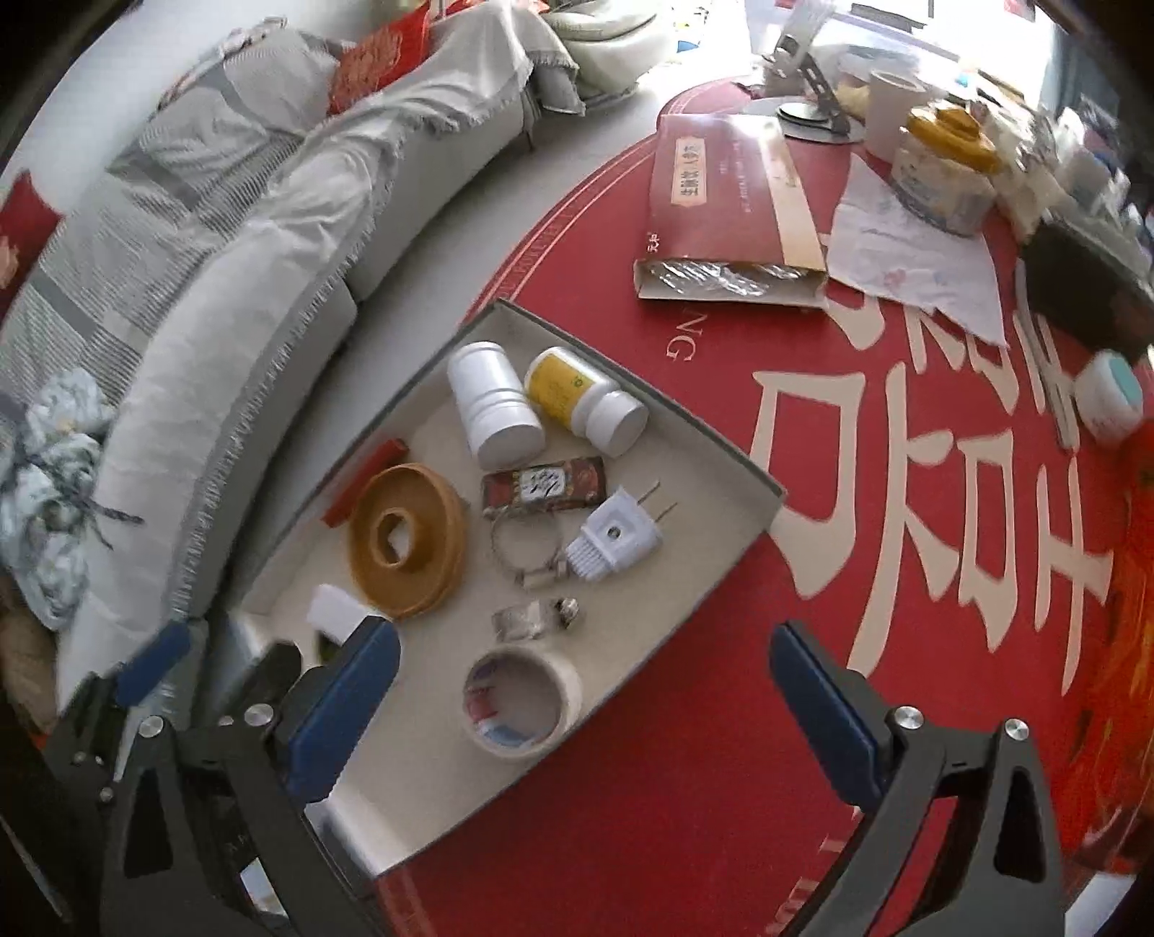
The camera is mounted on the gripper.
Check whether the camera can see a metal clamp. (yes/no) Yes.
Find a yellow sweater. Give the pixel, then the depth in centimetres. I can't find the yellow sweater in this picture.
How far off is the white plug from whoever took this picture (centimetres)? 20.0 centimeters.
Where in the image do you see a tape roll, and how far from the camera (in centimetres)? x=521, y=701, 19.9 centimeters
